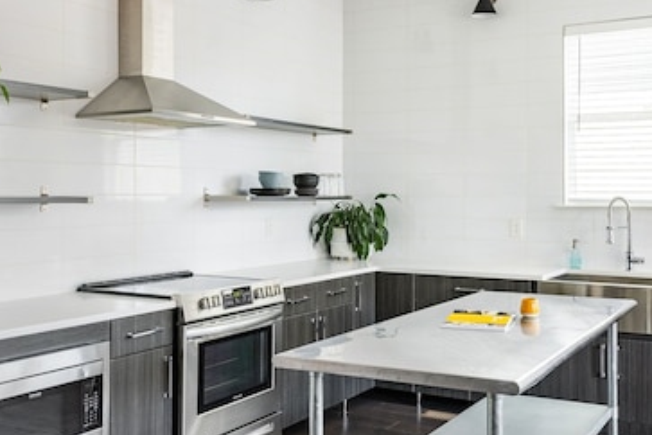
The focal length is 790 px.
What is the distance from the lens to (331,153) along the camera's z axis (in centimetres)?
587

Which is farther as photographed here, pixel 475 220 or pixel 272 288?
pixel 475 220

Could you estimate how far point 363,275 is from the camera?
16.6 feet

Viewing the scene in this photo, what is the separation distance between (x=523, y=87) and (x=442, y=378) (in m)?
3.48

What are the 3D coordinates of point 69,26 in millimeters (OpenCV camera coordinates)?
(-1218, -912, 3813)

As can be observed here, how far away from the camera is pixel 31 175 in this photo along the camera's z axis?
11.9 feet

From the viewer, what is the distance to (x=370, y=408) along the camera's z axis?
5.04m

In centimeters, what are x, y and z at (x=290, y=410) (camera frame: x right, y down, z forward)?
(-19, 107, 443)

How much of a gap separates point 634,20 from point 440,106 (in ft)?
4.64

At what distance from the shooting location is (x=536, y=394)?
4612 mm

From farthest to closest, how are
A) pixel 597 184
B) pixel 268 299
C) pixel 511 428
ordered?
pixel 597 184
pixel 268 299
pixel 511 428

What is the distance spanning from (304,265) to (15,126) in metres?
2.21

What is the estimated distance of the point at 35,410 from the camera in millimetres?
3016

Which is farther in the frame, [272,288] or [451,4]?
[451,4]

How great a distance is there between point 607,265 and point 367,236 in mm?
1617

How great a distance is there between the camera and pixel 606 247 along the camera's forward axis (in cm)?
494

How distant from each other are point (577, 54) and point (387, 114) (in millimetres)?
1433

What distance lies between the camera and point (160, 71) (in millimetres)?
4080

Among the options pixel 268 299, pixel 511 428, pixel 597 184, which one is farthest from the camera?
pixel 597 184

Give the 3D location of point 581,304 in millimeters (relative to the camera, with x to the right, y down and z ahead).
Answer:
(1133, 387, 3459)

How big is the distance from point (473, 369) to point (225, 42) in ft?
10.3

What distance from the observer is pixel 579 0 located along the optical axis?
5.02 metres

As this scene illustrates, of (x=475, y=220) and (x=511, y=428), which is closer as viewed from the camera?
(x=511, y=428)
